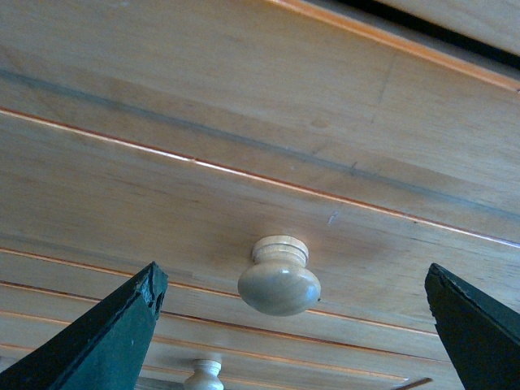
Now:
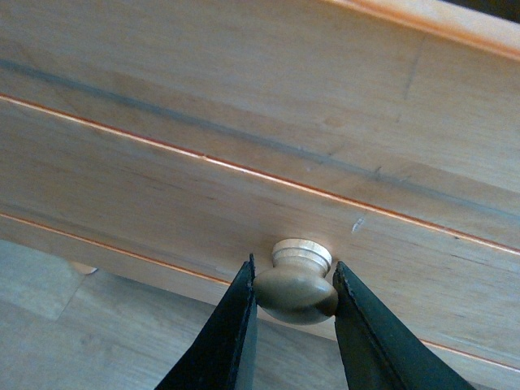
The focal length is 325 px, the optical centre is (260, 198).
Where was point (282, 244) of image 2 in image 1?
moved
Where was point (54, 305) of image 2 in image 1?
out of view
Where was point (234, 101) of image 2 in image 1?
moved
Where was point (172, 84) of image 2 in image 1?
moved
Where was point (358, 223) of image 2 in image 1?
moved
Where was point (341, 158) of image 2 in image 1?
moved
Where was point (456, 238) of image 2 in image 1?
moved
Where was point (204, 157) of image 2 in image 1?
moved
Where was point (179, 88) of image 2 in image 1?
moved
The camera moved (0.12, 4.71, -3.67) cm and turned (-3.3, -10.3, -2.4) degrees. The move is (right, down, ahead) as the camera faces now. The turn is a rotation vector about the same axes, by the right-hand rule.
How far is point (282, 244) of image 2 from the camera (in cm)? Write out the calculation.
Same point in image 1: it moved, so can't triangulate
Estimated depth: about 9.4 cm
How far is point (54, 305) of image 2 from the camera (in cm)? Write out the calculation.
Same point in image 1: out of view, so can't triangulate
Estimated depth: about 38.3 cm
